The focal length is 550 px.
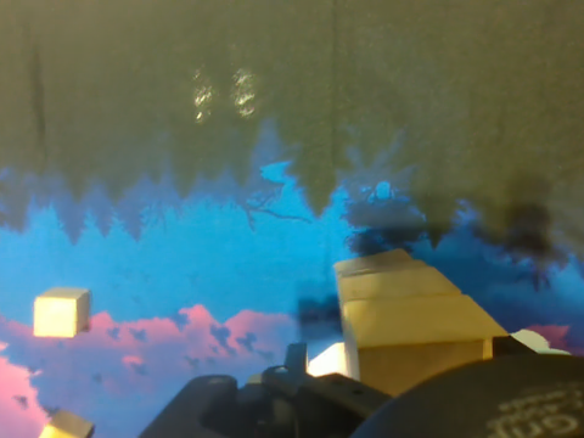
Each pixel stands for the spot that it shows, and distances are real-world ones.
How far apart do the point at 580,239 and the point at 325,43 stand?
10.23 inches

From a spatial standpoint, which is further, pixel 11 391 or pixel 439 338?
pixel 11 391

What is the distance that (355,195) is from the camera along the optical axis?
441 mm

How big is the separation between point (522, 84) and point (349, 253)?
0.624 ft

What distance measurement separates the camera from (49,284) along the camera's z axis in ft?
1.469

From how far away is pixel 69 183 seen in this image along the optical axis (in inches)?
17.27

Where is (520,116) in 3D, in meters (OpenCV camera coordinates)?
(0.181, -0.081, 0.434)

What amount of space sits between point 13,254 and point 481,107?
15.29 inches

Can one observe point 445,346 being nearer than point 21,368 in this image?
Yes

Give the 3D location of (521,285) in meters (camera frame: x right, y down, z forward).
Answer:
(0.189, 0.055, 0.449)

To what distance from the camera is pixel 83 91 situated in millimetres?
431

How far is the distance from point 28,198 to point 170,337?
0.157 metres

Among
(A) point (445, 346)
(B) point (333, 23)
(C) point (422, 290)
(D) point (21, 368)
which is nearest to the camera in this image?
(A) point (445, 346)

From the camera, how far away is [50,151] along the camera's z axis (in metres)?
0.436

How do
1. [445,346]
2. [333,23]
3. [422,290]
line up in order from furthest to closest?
[333,23] > [422,290] > [445,346]

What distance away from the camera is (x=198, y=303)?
0.450 meters

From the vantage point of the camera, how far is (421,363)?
0.195 meters

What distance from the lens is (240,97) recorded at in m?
0.432

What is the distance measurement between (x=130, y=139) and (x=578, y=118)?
1.161 ft

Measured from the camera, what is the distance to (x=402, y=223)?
44.3cm

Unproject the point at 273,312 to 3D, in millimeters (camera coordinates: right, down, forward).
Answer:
(-15, 76, 451)

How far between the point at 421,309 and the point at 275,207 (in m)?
0.213

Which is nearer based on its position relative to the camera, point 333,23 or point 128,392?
point 333,23
